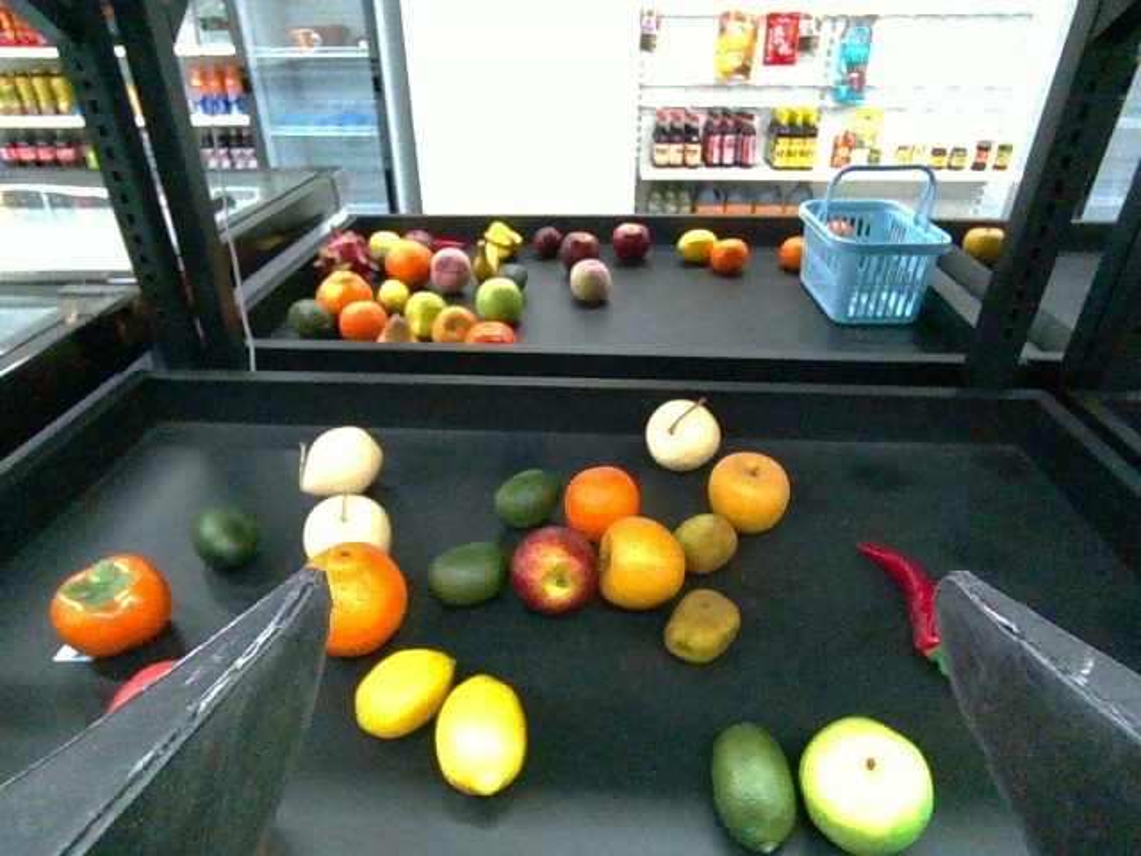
Operator: Which way, left or right, should the lemon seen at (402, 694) be dragged across the image to reach the green oval fruit seen at (755, 792)?
Robot: right
Operator: With the red chili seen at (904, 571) as the destination, does the blue basket seen at (869, 277) travel closer to the camera or farther from the camera?
Robot: closer
Operator: Compared with the lemon, is the blue basket seen at (869, 277) closer to the camera or farther from it?
Robot: farther
Operator: Is the lemon wider than 0.04 m in width?
Robot: yes
Operator: The red chili stays put; to reach it, must the green oval fruit seen at (755, 792) move farther from the camera or closer to it?
Robot: farther
